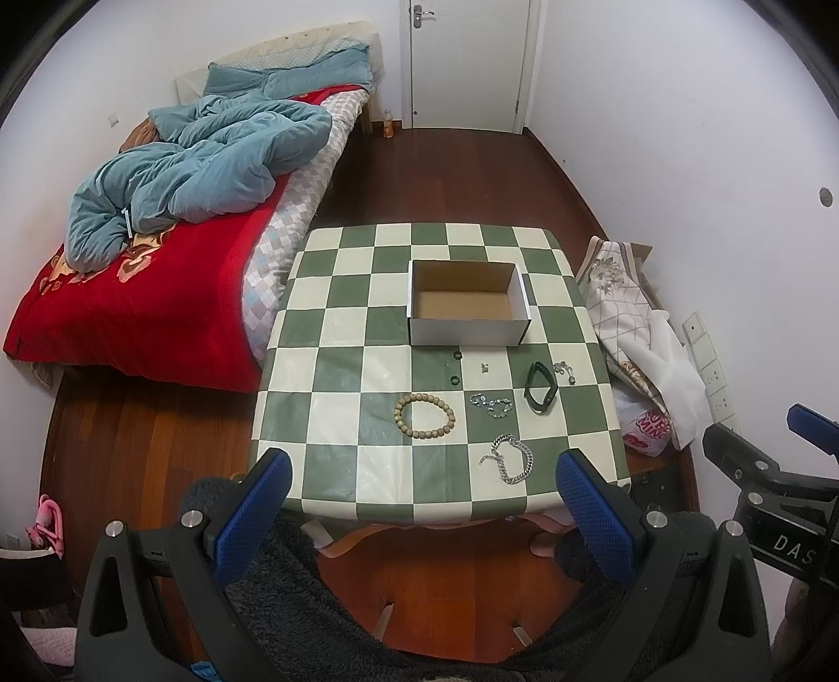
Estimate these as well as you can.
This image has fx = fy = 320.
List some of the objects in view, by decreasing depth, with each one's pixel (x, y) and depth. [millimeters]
1. white plastic bag: [644, 428]; 725 mm
2. white cardboard box: [450, 302]; 552 mm
3. silver chain bracelet: [478, 400]; 463 mm

